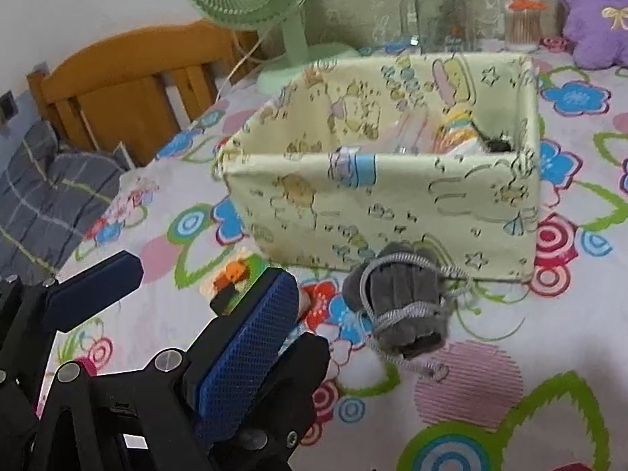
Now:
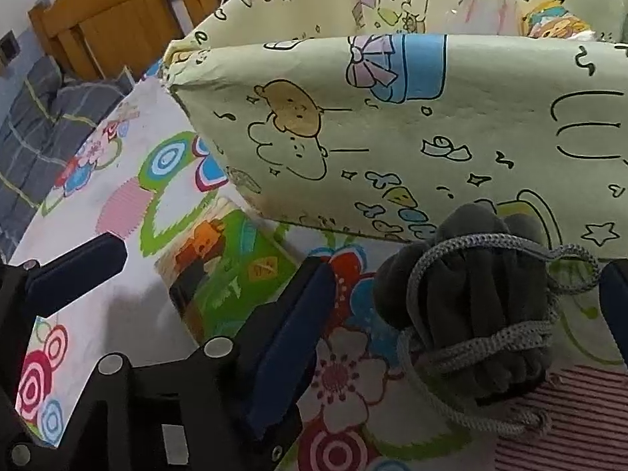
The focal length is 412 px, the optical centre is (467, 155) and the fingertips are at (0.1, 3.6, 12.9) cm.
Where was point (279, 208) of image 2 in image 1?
[283, 253]
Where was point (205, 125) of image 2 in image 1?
[242, 198]
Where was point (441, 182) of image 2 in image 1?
[380, 231]
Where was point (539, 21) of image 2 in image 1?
[448, 131]
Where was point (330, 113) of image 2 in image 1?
[319, 192]
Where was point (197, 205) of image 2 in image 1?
[220, 254]
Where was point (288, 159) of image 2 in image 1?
[293, 219]
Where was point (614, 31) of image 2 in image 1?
[509, 130]
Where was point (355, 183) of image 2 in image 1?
[332, 233]
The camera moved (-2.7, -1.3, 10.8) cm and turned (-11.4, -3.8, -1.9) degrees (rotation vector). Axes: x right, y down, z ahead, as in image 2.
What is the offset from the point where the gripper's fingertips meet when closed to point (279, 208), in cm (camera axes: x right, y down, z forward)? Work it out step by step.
Match in image 1: (283, 253)
Lens distortion: too large to triangulate
Depth ≈ 16.5 cm
Right of the camera ≈ -8.2 cm
Down from the camera ≈ 2.3 cm
Offset = (right, down, depth) − fingertips = (-8.2, 2.3, 16.5) − (0.1, 3.6, 12.9) = (-8.3, -1.3, 3.6) cm
Between the fingers? no
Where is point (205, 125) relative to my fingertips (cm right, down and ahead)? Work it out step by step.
Match in image 1: (242, 198)
Lens distortion: noticeable, but triangulation still works here
Without the rotation = (242, 198) rotated by (11.4, 3.8, 1.9) degrees = (276, 109)
Parallax in x = 276 − 205 = 71 px
Pixels from centre = 276 − 467 = -191 px
Depth = (focal length × move right − pixels from centre × move ahead) ÷ parallax = (412 × (-2.7) − (-191) × 10.8) ÷ 71 = (-1112.4 − (-2062.8)) ÷ 71 = 950.4 ÷ 71 = 13.4 cm
Right of the camera ≈ -10.0 cm
Down from the camera ≈ -1.1 cm
Offset = (right, down, depth) − fingertips = (-10.0, -1.1, 13.4) − (0.1, 3.6, 12.9) = (-10.1, -4.7, 0.5) cm
Between the fingers? no
